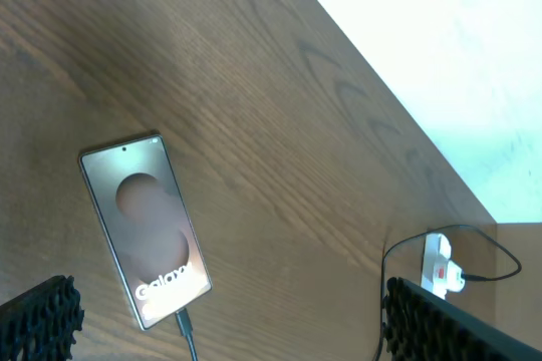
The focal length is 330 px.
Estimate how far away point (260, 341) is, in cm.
37.1
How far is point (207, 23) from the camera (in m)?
0.370
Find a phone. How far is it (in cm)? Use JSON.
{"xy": [128, 175], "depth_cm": 28.7}
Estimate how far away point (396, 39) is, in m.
0.528
